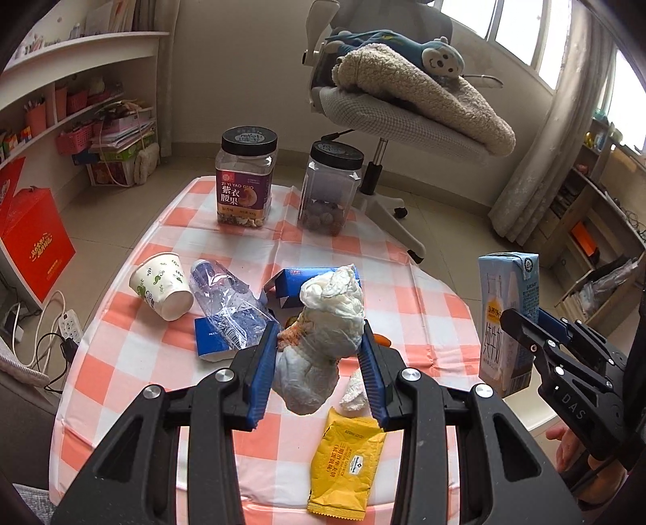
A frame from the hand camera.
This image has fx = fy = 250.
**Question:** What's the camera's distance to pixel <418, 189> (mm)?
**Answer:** 1337

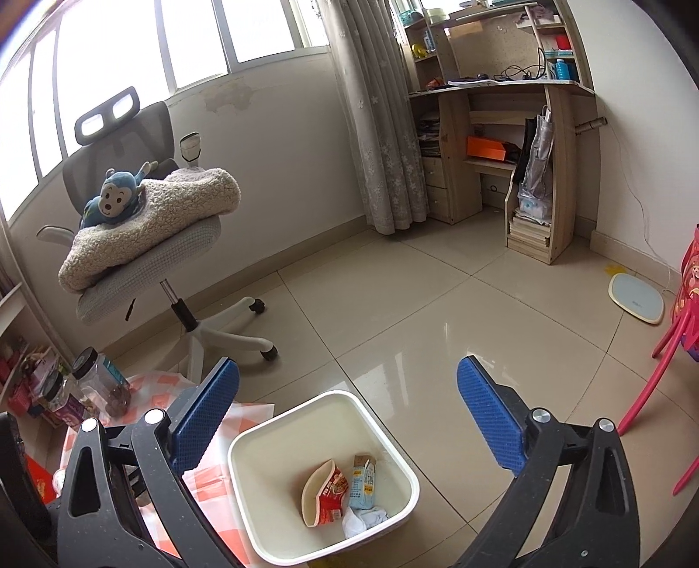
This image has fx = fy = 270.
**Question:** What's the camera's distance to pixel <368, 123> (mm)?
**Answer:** 1033

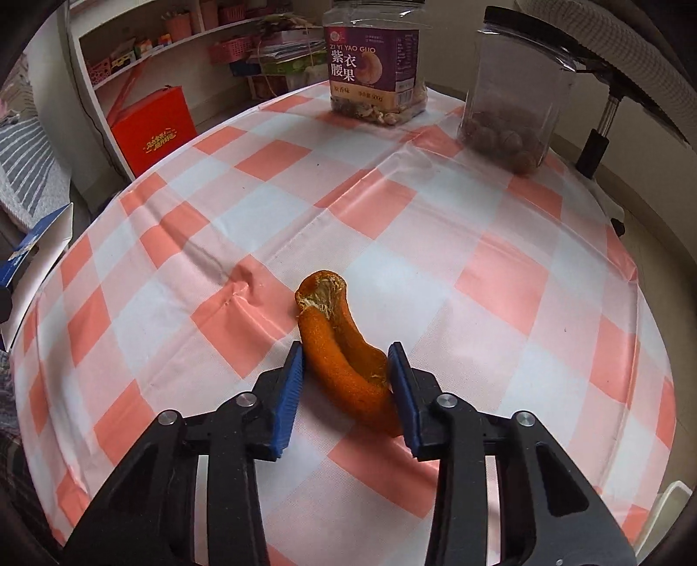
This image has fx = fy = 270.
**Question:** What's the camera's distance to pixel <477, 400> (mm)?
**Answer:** 112

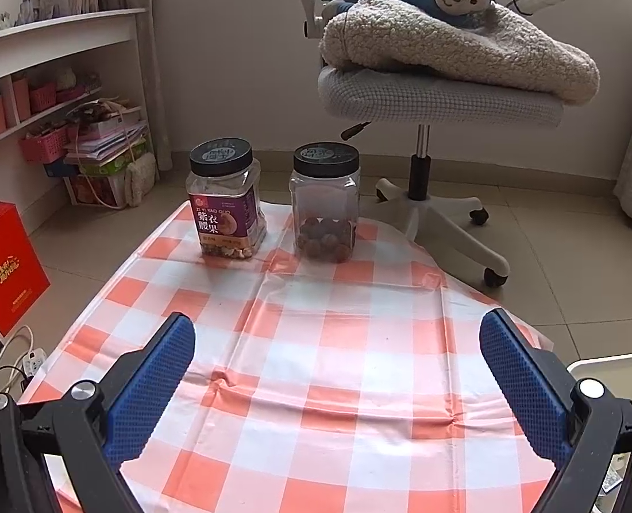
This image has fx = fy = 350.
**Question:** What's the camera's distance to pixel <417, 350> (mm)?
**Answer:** 402

